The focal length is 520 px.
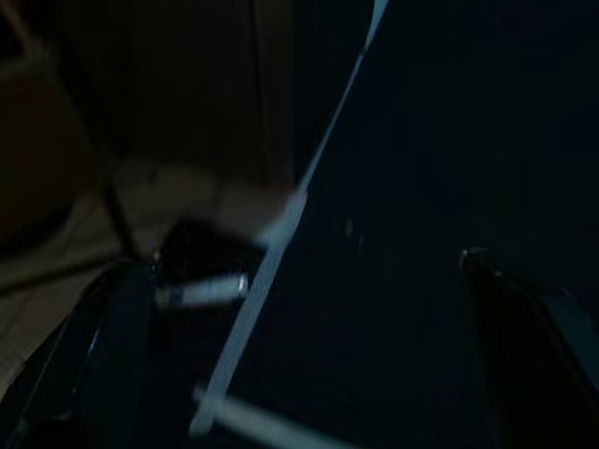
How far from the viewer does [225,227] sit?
94.2 cm

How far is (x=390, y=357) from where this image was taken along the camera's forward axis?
804mm

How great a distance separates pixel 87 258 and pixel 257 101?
0.412m

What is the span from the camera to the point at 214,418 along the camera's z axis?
2.522ft

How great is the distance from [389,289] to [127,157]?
0.566 metres

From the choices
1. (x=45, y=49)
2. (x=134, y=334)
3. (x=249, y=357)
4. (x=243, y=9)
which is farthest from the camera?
(x=249, y=357)

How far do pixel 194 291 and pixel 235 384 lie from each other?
6.68 inches

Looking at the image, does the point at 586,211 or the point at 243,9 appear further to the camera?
the point at 586,211

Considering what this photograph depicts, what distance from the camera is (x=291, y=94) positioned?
2.507ft

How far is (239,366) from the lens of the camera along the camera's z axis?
0.810 m

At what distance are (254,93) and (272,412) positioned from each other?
474mm

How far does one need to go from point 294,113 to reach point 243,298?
317 mm

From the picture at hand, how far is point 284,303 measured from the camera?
0.862 m

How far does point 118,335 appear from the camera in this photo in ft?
0.267

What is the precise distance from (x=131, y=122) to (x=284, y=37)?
384mm

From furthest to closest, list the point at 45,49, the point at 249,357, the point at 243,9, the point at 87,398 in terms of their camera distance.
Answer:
the point at 249,357
the point at 243,9
the point at 45,49
the point at 87,398

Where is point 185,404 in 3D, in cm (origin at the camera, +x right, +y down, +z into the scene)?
(-17.2, 26.9, 78.3)

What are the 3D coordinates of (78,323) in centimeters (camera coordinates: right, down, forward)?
(-3.3, 1.5, 7.7)

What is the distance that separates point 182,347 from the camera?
835 mm

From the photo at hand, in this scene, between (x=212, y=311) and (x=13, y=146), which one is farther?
(x=212, y=311)

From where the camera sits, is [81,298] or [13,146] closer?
[81,298]

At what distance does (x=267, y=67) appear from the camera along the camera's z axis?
72.5cm

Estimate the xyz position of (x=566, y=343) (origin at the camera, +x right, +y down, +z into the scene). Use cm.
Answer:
(3.7, 1.7, 7.6)
